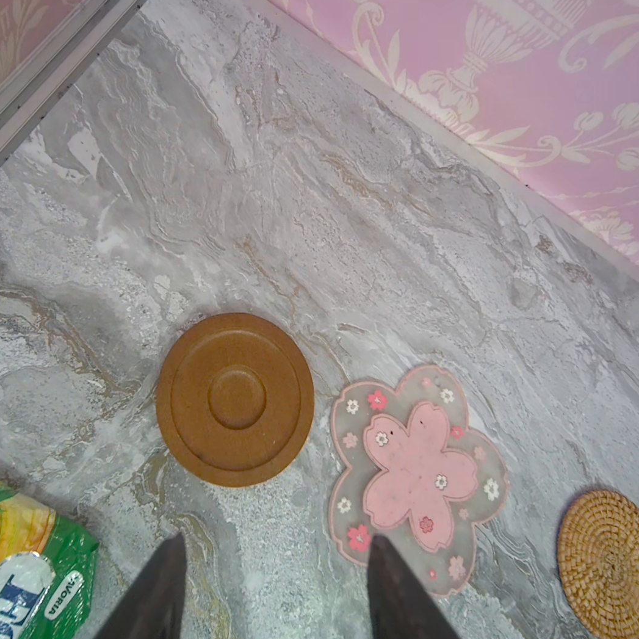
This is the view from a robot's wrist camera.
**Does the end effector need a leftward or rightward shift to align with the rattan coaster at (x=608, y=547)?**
right

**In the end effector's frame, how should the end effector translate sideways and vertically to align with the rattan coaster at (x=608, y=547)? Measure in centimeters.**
right by 27.3; down by 21.7

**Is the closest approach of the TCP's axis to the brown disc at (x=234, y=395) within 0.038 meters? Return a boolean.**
false

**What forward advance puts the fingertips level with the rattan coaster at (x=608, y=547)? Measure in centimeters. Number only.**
16.0

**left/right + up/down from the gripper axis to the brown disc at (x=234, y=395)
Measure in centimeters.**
left by 2.9; down by 8.1

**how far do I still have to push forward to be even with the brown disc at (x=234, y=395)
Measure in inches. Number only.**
6.7

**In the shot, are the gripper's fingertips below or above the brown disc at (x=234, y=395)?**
below

